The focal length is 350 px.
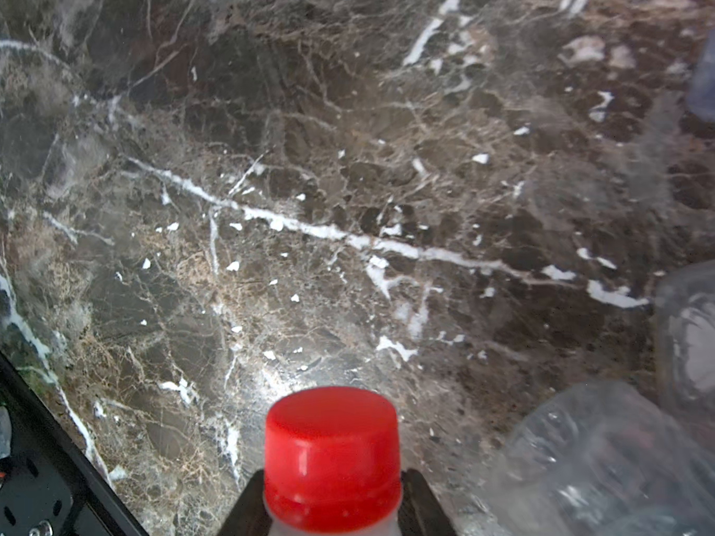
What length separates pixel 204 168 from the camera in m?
0.223

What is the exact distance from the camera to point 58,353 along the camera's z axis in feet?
0.798

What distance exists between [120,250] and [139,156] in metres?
0.063

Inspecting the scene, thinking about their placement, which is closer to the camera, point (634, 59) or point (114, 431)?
point (634, 59)

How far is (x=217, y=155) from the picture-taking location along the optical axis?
0.221 m

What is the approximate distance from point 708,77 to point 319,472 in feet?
0.597

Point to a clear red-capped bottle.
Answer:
(331, 451)

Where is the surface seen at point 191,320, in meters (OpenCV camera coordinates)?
(-0.105, 0.031, 0.213)

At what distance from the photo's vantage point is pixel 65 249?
0.252 m

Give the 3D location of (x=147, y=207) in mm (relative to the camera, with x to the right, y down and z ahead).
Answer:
(-144, -38, 233)

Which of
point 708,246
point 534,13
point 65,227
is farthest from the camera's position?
point 65,227

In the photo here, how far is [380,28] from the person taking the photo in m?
0.198

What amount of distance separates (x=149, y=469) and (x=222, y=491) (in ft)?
0.183

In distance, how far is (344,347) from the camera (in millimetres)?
183

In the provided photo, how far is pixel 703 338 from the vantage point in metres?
0.144

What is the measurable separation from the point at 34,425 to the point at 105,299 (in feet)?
0.345

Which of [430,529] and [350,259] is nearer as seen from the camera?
[430,529]

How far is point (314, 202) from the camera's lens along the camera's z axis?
19.8 cm
